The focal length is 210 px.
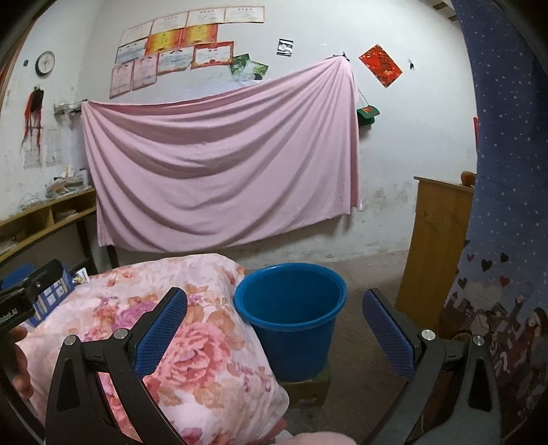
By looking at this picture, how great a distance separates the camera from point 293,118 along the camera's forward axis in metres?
1.120

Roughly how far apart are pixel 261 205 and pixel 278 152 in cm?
32.7

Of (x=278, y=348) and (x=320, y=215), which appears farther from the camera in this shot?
(x=320, y=215)

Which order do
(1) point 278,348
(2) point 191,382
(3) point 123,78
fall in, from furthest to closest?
(3) point 123,78
(1) point 278,348
(2) point 191,382

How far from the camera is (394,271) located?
1.286 m

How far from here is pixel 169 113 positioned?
0.995 m

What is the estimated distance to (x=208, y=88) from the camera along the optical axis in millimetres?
1025

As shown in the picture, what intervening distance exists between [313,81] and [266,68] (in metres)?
0.305

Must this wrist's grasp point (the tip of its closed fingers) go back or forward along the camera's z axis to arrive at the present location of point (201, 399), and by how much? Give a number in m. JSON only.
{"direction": "forward", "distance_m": 0.038}

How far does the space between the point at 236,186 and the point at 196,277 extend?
2.720 ft

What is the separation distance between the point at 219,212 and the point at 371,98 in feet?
4.283

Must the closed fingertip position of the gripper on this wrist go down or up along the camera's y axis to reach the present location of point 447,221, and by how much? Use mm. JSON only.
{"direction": "up", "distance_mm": 61}

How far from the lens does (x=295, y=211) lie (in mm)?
1251

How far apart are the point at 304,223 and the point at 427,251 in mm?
770

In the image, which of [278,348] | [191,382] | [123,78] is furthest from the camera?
[123,78]

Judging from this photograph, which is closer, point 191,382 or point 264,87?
point 191,382

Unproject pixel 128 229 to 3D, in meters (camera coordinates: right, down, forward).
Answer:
(-0.893, 0.005, 1.100)

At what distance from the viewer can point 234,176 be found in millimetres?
1176

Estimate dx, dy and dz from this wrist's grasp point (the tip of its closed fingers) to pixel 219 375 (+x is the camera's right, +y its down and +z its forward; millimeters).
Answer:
(-66, 146, 80)

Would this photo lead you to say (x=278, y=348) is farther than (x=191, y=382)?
Yes

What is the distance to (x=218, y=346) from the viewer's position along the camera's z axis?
259 mm

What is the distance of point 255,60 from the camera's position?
1.005 meters

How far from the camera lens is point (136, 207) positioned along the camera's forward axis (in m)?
1.083

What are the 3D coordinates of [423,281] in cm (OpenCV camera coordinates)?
(58.9, 20.5, 65.0)

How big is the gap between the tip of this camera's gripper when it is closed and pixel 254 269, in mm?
1320

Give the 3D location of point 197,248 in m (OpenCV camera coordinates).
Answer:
(-0.448, 0.116, 1.210)

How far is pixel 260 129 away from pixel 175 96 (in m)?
0.590
